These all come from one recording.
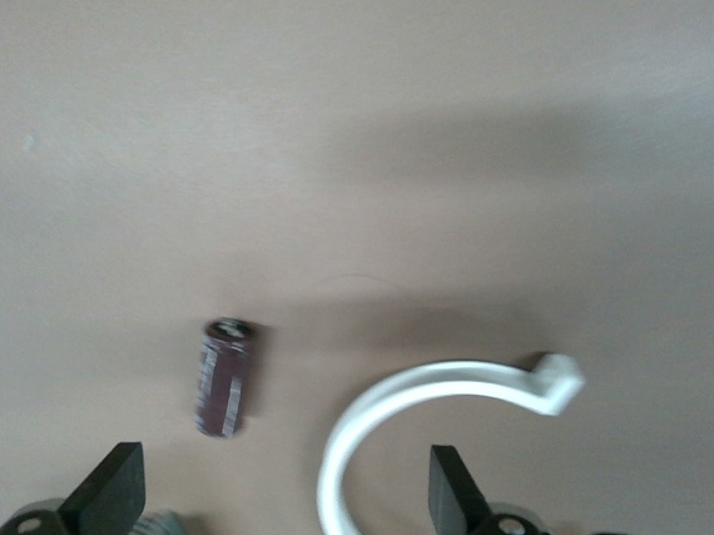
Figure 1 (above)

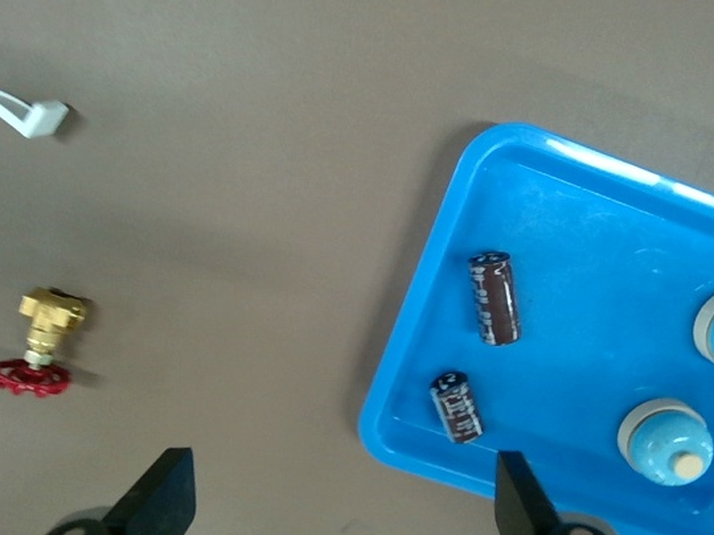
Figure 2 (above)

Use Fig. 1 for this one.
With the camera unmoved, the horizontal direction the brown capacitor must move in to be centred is right.
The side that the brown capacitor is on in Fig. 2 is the right.
